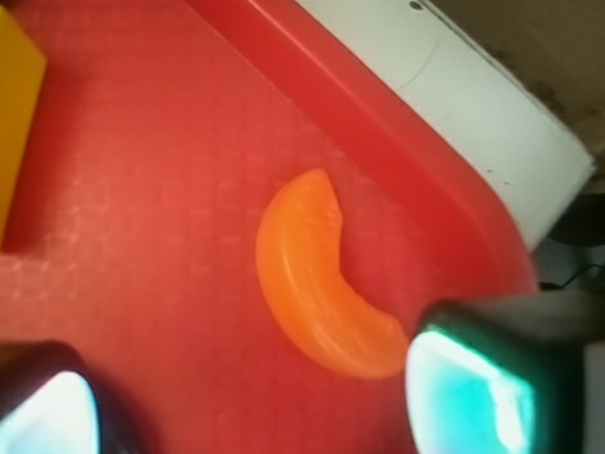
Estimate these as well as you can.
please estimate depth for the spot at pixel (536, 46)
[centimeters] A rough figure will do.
Roughly 14 cm
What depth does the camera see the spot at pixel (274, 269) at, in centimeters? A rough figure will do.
Roughly 11 cm
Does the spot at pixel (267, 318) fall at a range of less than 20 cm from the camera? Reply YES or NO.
YES
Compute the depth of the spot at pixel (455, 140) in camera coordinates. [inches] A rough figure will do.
Roughly 5 in
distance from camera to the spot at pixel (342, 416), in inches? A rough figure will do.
Roughly 5 in
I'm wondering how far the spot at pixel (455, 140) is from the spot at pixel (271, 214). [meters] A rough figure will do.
Roughly 0.07 m
